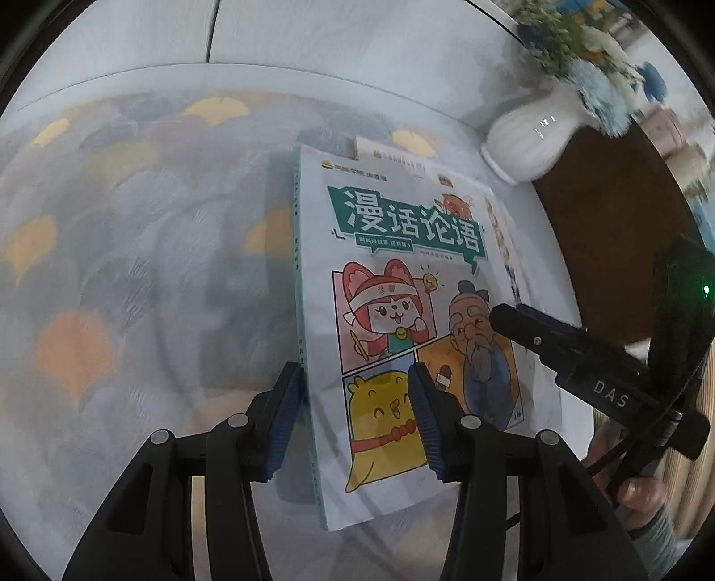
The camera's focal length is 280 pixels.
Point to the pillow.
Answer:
not visible
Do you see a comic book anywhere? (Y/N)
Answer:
Y
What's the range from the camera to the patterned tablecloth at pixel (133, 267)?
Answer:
0.110 m
